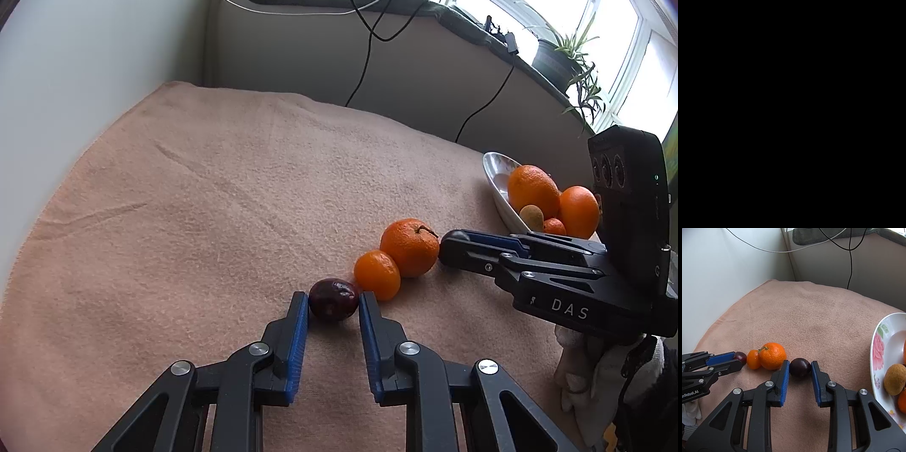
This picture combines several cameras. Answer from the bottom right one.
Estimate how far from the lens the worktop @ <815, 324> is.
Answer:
16.6 cm
